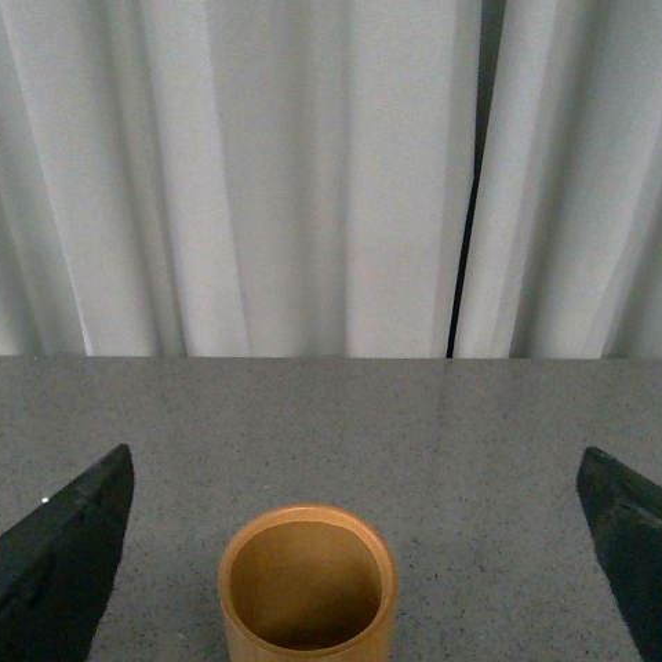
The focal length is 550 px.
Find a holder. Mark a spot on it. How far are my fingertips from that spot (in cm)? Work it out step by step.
Where the fingertips would meet: at (342, 461), depth: about 10.0 cm
Holder: at (309, 586), depth: about 30.8 cm
Ahead = object depth - fingertip depth = 30.8 - 10.0 = 20.8 cm
Right of the fingertips: about -0.2 cm
Down from the fingertips: about 11.7 cm
Total distance = sqrt(ahead^2 + right^2 + down^2) = sqrt(20.8^2 + (-0.2)^2 + 11.7^2) = 23.9 cm
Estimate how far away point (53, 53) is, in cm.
48.8
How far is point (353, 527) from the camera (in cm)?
28.0
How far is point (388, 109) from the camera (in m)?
0.508
